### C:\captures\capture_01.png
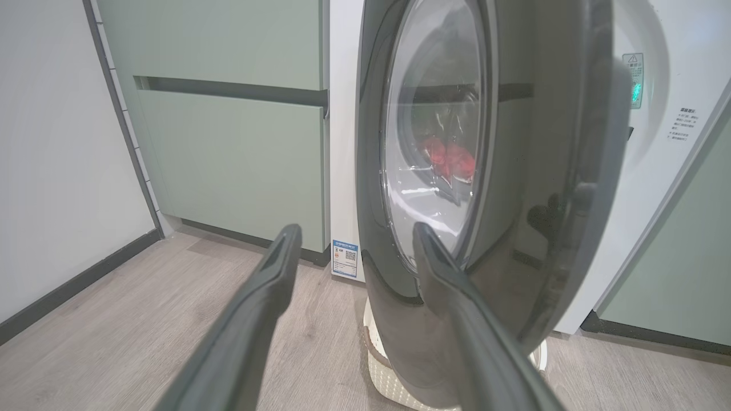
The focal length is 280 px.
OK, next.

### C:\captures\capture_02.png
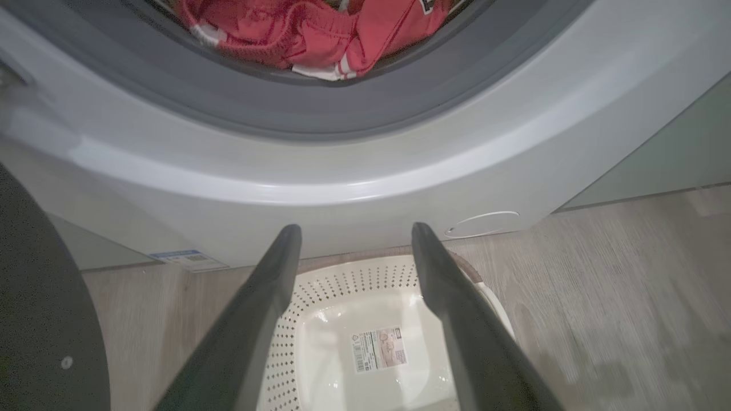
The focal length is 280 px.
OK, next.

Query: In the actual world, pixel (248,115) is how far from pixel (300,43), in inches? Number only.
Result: 3.4
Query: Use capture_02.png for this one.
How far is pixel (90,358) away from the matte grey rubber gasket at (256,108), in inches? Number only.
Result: 8.7
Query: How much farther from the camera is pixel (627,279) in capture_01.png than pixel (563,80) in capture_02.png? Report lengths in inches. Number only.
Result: 13.5
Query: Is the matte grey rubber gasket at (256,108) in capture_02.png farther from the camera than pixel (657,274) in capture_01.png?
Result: no
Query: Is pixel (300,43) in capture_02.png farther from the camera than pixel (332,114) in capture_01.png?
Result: no
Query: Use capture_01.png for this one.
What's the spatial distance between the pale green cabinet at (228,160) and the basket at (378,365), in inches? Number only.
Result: 23.7
